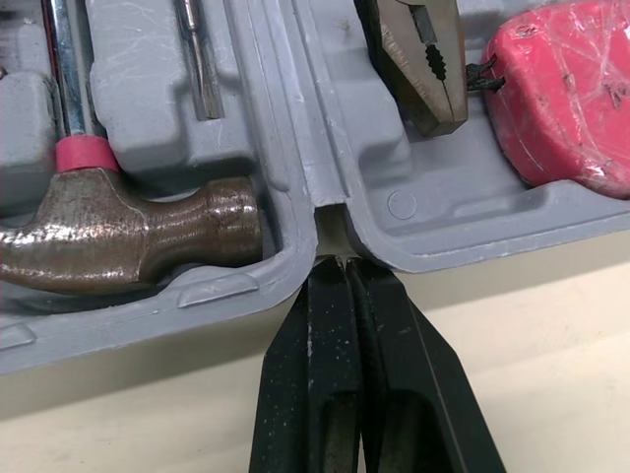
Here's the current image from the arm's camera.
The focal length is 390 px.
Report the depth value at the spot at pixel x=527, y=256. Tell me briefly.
Looks like 11.3 cm.
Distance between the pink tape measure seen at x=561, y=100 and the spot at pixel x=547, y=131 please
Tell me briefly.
roughly 1.0 cm
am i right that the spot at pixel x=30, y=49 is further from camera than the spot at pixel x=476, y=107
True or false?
False
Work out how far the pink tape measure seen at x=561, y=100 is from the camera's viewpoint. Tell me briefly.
Approximately 9.7 cm.
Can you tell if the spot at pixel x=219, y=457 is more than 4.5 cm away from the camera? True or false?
True
